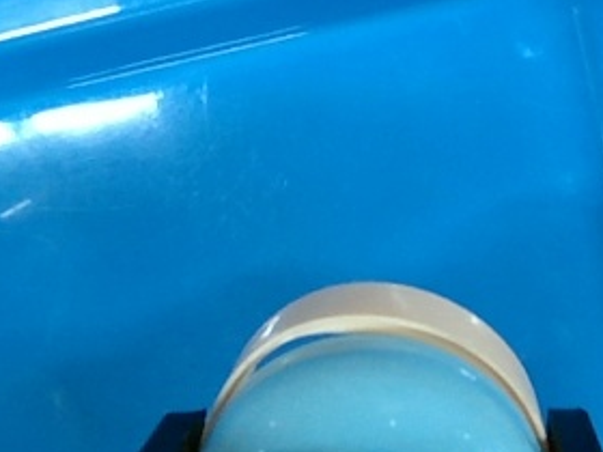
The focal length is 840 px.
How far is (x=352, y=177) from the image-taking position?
0.709 feet

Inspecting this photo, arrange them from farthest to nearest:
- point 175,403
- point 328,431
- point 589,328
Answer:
point 175,403
point 589,328
point 328,431

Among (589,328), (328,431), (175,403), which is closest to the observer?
(328,431)

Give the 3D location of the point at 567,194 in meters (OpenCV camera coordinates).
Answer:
(0.067, -0.008, 0.205)

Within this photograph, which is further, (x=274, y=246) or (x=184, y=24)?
(x=274, y=246)

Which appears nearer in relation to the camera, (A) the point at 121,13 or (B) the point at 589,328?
(A) the point at 121,13

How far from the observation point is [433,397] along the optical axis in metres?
0.126

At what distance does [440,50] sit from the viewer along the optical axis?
0.203 m

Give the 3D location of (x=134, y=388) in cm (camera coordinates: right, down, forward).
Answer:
(-4.5, 4.4, 24.4)

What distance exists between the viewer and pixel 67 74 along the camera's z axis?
21.8 centimetres

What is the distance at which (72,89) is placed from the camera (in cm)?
22.5

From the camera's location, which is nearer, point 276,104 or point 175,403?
point 276,104

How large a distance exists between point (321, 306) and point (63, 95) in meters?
0.110

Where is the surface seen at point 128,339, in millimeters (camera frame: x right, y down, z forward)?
(-46, 30, 240)

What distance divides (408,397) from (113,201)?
12.8 centimetres

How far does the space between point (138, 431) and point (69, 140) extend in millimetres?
83

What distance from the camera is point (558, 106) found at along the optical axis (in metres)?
0.200

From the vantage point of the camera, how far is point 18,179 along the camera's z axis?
235 millimetres

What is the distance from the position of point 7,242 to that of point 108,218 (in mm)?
29

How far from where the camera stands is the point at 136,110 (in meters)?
0.224

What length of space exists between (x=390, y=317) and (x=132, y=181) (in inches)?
4.26

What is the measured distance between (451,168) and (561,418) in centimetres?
8.1

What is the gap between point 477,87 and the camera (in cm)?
20.3
